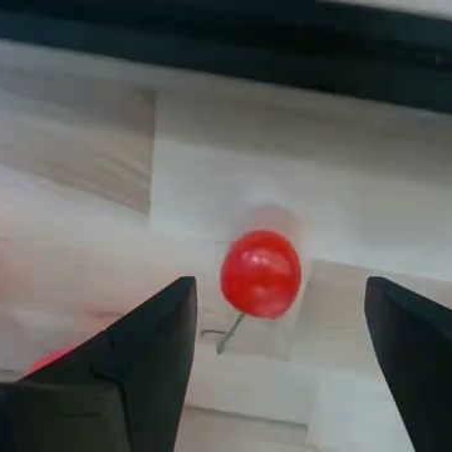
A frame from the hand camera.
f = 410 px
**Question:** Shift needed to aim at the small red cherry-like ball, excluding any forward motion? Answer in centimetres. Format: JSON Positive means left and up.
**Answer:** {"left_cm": 0.8, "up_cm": 0.1}

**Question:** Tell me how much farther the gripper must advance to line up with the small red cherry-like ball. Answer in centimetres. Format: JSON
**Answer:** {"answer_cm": 0.9}

